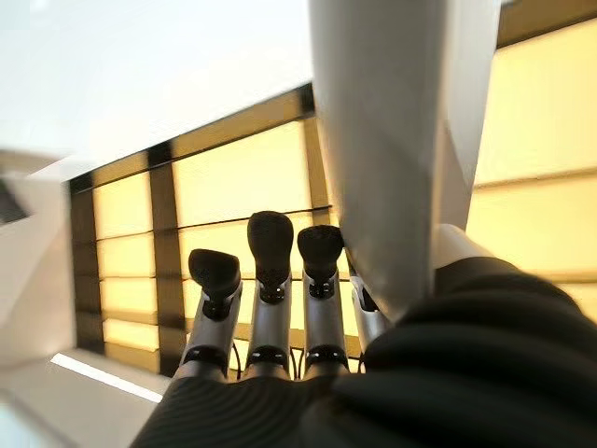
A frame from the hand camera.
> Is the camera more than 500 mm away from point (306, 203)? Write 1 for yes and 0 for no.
1
